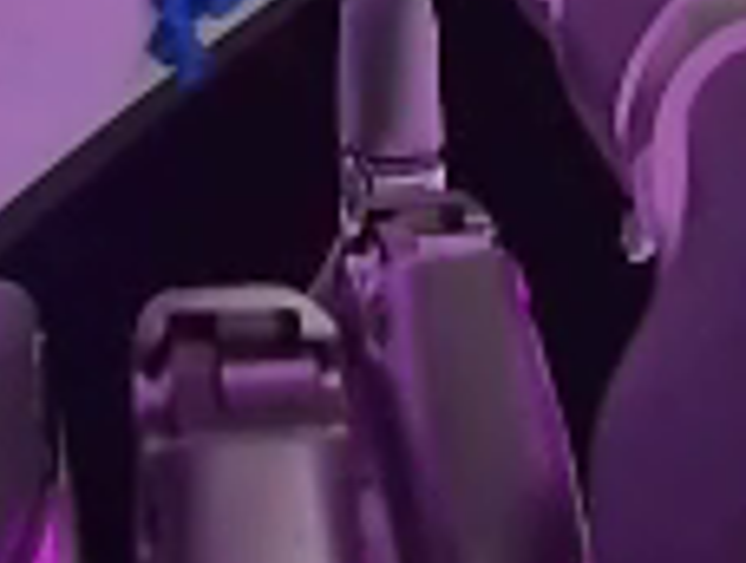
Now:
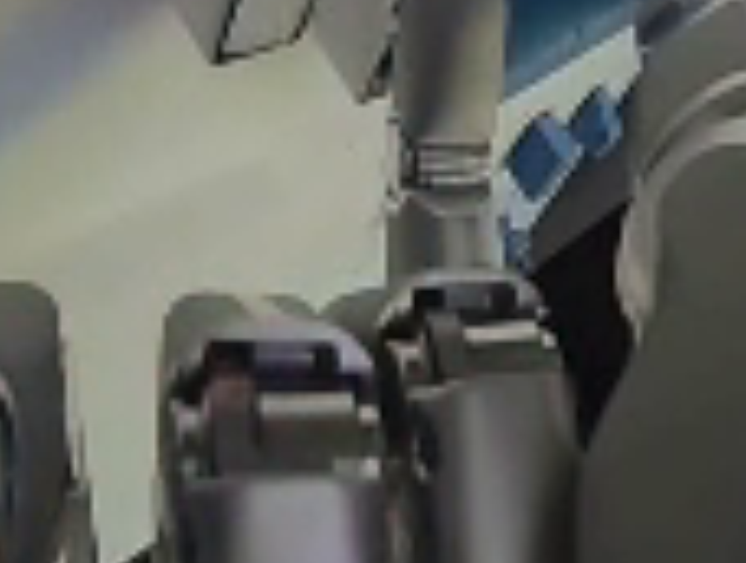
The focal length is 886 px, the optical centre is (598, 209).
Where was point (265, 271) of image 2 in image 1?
out of view
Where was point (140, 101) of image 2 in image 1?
out of view
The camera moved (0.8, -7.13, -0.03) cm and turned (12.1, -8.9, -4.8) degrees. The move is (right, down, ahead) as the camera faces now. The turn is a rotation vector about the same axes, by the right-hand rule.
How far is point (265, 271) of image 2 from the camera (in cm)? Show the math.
In image 1: out of view, so can't triangulate
Depth by eye ≈ 23.7 cm
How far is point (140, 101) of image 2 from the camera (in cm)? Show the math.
In image 1: out of view, so can't triangulate
Depth by eye ≈ 14.5 cm
